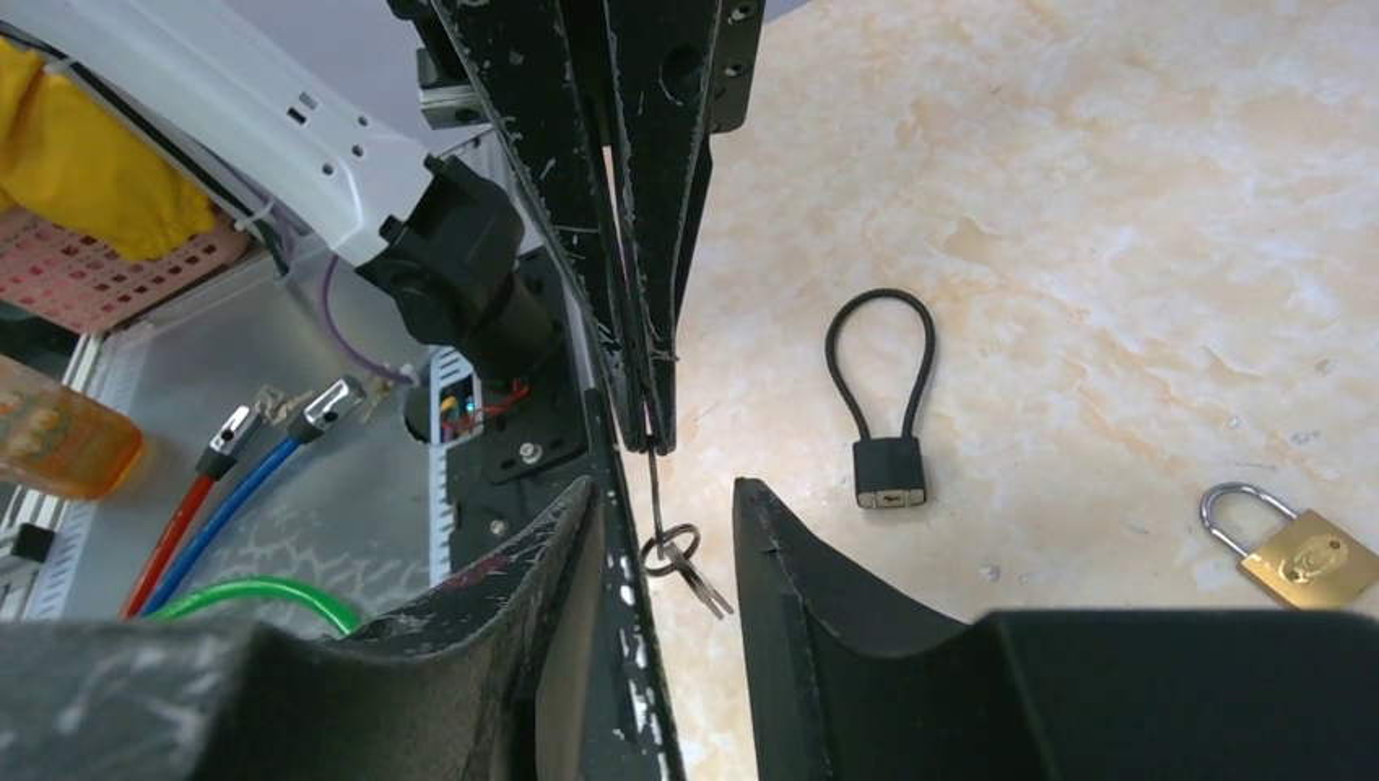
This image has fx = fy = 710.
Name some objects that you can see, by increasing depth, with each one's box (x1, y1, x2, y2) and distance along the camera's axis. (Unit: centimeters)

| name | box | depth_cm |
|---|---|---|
| brass padlock | [1200, 482, 1379, 609] | 26.9 |
| black cable padlock | [824, 288, 937, 509] | 34.4 |
| green hose | [150, 576, 363, 635] | 42.6 |
| blue hose | [138, 436, 299, 617] | 50.4 |
| red hose | [120, 475, 215, 618] | 52.3 |
| orange plastic bottle | [0, 356, 143, 500] | 54.7 |
| yellow cloth | [0, 41, 215, 260] | 57.2 |
| pink plastic basket | [0, 208, 249, 334] | 69.2 |

